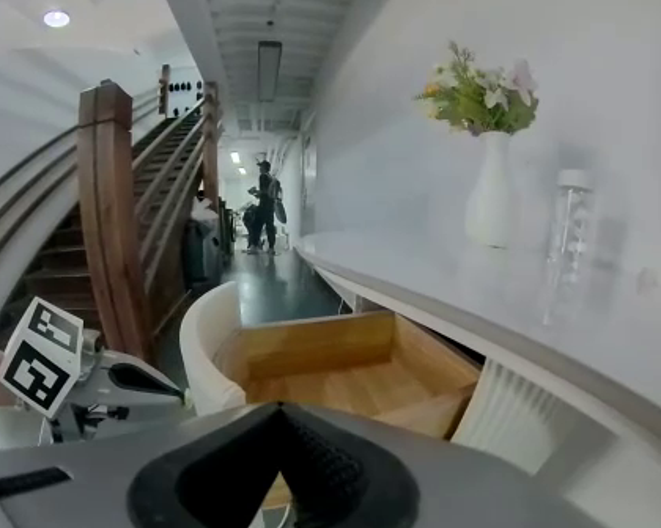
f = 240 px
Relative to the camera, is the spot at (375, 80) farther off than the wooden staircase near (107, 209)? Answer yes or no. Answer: Yes.
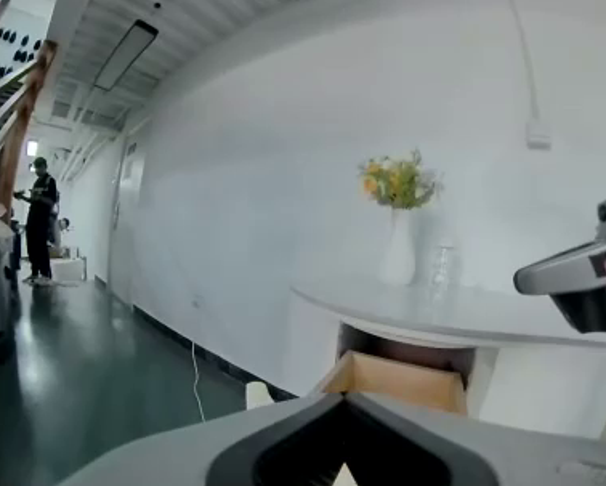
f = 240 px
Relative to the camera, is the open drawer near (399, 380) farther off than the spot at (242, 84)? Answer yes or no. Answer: No.
